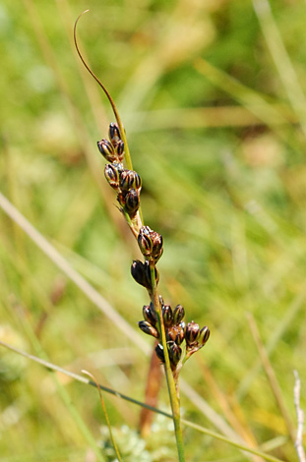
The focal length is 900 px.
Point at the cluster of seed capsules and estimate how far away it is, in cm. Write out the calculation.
Position in the image: (151, 255)
Endpoints: (109, 127), (180, 363)
Apparent size = sqrt((180 - 109)**2 + (363 - 127)**2) = 246 px
Real size ~ 3.4 cm
Distance from the camera = focal length * real size / apparent size = 900 * 3.4 / 246 = 12.4 cm
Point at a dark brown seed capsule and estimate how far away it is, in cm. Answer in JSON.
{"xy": [145, 241], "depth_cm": 12.2}
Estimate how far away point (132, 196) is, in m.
0.122
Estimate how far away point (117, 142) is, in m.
0.127
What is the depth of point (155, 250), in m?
0.123
